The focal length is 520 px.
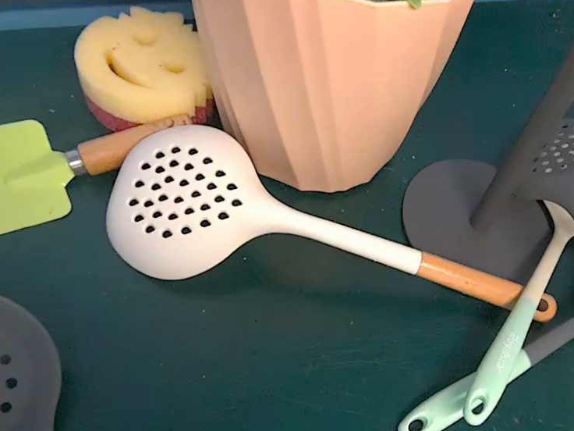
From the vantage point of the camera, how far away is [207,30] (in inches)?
13.88

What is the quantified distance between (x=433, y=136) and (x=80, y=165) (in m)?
0.283

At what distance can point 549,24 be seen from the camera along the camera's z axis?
1.951 ft

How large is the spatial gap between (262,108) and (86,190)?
0.456ft

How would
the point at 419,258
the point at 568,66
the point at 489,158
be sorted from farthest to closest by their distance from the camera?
the point at 489,158
the point at 419,258
the point at 568,66

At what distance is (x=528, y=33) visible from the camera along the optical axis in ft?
1.898

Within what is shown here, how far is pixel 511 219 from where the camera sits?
0.429 m

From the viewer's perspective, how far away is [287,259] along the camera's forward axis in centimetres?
39.5

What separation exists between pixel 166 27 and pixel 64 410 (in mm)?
270

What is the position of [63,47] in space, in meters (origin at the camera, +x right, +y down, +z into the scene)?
(-0.170, -0.125, 0.485)

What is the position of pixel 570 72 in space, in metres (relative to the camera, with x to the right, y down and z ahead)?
(0.171, -0.081, 0.290)

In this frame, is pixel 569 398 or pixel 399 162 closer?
pixel 569 398

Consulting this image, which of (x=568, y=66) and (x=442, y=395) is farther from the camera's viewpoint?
(x=442, y=395)

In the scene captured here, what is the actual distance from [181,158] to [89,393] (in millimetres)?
144

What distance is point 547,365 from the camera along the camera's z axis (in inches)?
14.24

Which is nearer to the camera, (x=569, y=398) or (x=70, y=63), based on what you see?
(x=569, y=398)

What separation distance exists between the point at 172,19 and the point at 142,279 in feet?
0.660

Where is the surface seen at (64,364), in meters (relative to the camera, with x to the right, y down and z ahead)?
(-0.126, 0.083, 0.348)

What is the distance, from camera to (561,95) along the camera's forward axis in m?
0.303

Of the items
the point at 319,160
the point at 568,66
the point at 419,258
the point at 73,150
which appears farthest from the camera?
the point at 73,150

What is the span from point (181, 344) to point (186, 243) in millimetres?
61

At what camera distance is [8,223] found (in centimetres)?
39.2

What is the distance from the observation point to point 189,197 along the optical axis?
1.185ft
